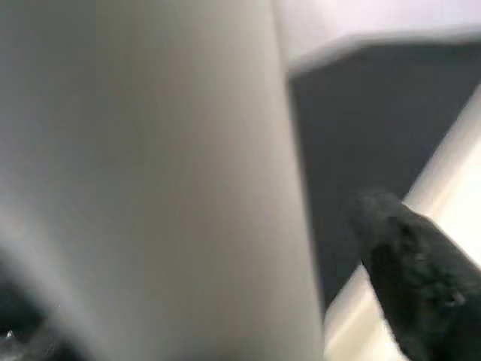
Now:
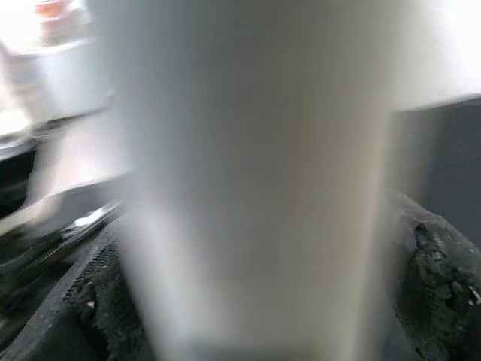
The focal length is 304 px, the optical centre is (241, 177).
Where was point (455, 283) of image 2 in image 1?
moved
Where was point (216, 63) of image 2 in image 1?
out of view
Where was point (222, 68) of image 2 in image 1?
out of view
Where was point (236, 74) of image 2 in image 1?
out of view
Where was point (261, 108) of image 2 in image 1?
out of view
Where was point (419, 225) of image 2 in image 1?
moved
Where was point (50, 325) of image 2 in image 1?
out of view
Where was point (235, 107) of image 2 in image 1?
out of view
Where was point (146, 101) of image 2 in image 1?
out of view
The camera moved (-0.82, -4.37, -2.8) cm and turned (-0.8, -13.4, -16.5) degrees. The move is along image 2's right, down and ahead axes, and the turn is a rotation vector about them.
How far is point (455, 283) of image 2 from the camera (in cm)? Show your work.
Match in image 1: it moved, so can't triangulate
Depth ≈ 5.9 cm
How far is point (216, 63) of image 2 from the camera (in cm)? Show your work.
Match in image 1: out of view, so can't triangulate
Depth ≈ 4.2 cm
